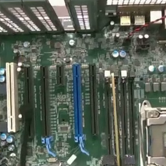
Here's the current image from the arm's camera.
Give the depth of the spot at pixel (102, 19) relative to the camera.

12.0 in

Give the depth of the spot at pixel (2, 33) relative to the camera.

12.4 in

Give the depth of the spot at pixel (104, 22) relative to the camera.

12.2 in

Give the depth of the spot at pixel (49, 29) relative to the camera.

11.8 in

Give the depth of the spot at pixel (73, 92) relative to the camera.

12.1 in

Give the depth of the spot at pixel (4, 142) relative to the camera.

12.0 in

